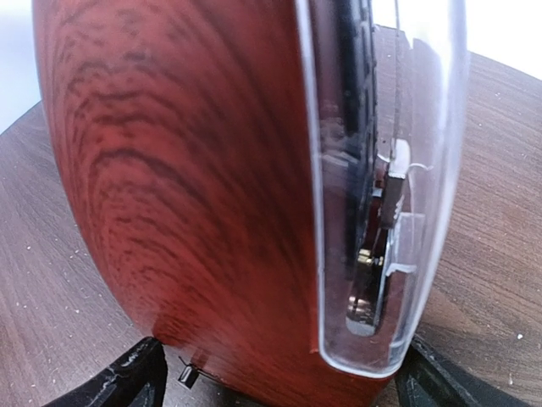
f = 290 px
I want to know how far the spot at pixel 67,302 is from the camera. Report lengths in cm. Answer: 13.8
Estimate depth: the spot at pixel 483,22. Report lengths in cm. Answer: 30.0
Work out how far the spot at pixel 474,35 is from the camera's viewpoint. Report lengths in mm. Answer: 322
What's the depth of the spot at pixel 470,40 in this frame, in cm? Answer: 33.1
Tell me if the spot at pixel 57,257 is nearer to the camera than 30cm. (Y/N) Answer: Y
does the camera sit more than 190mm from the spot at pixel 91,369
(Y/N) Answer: N
